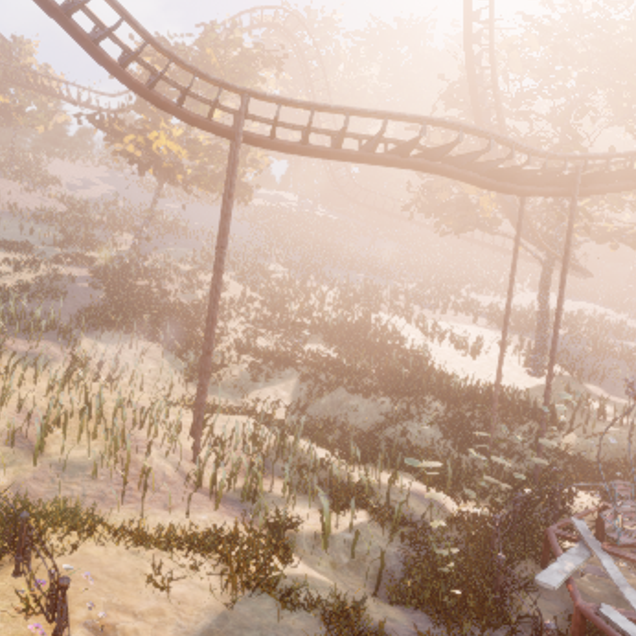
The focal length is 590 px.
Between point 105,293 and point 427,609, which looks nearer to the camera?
point 427,609

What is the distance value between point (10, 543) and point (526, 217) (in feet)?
86.2

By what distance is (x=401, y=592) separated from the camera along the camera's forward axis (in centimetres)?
1133

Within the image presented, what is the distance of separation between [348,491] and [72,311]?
16087 millimetres

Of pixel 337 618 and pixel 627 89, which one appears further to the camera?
pixel 627 89

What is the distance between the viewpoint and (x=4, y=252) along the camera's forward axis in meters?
32.6

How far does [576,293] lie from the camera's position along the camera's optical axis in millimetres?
63453

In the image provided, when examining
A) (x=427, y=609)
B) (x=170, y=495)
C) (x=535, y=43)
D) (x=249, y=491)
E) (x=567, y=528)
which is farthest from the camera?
(x=535, y=43)

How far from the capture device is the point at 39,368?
61.3 ft

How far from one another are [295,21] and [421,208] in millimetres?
48961

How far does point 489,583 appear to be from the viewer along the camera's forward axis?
39.0 ft

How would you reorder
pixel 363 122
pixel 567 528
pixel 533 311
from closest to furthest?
pixel 567 528
pixel 533 311
pixel 363 122

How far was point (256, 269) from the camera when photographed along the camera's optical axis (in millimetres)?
40762

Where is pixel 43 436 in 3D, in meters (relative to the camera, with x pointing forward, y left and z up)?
(13.58, 6.60, -2.80)

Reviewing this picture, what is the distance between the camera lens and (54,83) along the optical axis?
50396mm

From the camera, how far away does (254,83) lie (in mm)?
33428

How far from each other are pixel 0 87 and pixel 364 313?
38.3m

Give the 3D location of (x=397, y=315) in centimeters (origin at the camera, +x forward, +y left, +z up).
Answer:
(3991, -489, 43)

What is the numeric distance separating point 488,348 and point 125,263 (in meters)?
21.9

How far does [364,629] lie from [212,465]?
645 cm

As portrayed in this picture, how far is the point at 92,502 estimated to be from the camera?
12.6m

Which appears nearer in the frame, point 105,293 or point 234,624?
point 234,624

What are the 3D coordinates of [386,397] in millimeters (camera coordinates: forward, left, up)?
(23112, -2365, -2830)
